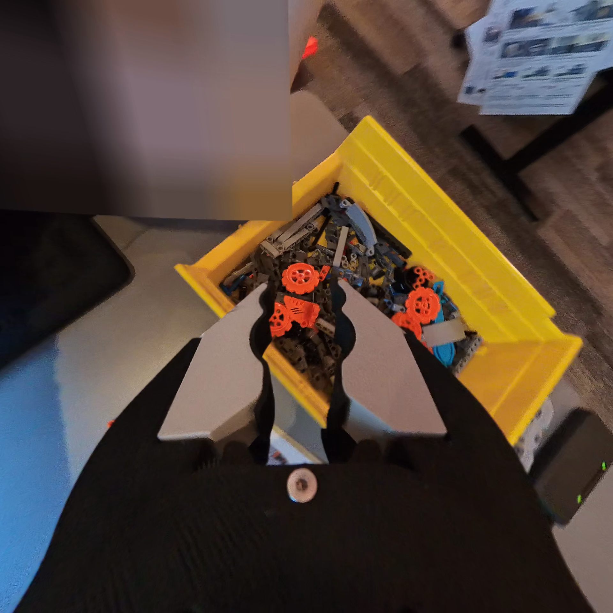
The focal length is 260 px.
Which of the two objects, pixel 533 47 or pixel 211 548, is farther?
pixel 533 47

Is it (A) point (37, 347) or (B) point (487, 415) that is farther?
(A) point (37, 347)

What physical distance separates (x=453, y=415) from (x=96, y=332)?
32.1cm

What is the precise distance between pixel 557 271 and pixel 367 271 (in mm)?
1477

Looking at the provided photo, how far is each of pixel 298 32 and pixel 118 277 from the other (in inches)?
10.17

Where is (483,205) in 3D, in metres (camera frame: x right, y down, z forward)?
(0.842, -0.482, 1.226)

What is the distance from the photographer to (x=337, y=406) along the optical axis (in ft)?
0.250

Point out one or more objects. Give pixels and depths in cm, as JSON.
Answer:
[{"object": "orange gear wheel", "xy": [298, 278], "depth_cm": 27.4}, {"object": "grey table", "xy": [132, 331], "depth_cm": 26.9}, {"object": "yellow bin", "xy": [431, 232], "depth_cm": 26.4}]

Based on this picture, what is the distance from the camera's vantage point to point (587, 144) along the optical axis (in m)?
1.388

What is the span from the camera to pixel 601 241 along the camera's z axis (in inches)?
51.45

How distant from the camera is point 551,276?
122.8cm

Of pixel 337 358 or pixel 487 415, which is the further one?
pixel 337 358

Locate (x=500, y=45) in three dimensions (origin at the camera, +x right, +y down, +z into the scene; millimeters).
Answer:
(628, -845, 832)

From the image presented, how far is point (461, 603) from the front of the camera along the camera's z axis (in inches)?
1.47

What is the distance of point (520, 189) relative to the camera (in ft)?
4.076

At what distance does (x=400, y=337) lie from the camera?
9.4 cm

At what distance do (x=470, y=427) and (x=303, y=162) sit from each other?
0.343 m

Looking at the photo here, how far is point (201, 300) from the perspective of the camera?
0.934 feet
